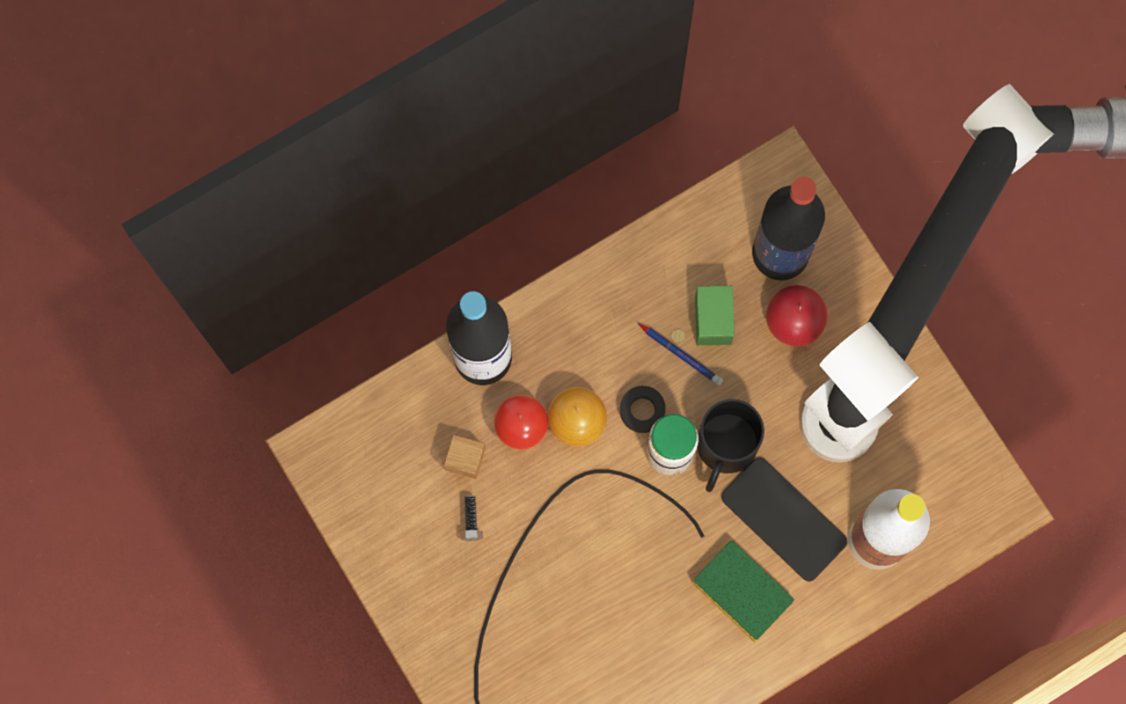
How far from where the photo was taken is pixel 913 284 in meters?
2.550

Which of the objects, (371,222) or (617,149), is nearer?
(371,222)

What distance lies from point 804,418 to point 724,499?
146mm

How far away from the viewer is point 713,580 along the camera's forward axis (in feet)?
9.285

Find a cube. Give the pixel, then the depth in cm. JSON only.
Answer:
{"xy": [464, 457], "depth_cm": 285.8}

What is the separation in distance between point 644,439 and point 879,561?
13.51 inches

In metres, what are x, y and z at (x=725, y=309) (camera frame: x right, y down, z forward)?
(0.208, -0.055, 2.881)

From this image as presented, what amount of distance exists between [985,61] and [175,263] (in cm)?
144.7

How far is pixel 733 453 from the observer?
2896 millimetres

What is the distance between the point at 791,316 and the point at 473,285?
0.836 m

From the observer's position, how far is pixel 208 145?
3.627m

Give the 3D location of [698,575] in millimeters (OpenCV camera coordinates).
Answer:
(171, 282, 2831)

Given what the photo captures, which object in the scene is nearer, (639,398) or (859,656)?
(639,398)

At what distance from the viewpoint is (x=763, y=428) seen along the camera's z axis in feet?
9.219

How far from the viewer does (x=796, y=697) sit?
11.283 feet

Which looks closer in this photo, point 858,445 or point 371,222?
point 858,445

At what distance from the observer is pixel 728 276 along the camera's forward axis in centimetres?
294.9

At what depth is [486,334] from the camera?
2708 millimetres

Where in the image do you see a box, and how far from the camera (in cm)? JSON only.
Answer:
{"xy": [714, 315], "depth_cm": 287.9}
